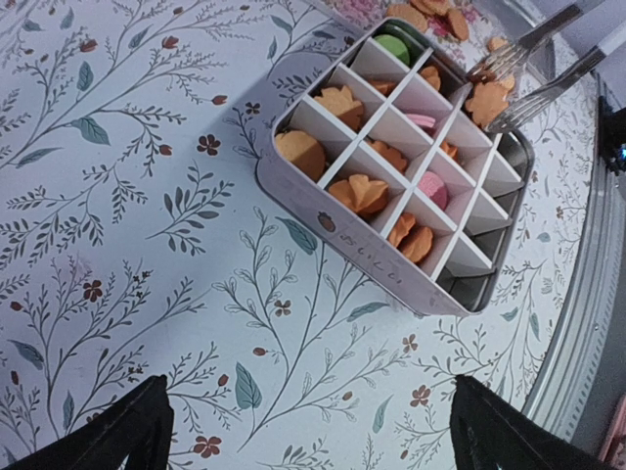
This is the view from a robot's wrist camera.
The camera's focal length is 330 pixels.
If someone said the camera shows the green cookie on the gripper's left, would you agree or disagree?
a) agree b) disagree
b) disagree
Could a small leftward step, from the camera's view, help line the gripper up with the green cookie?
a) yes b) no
b) no
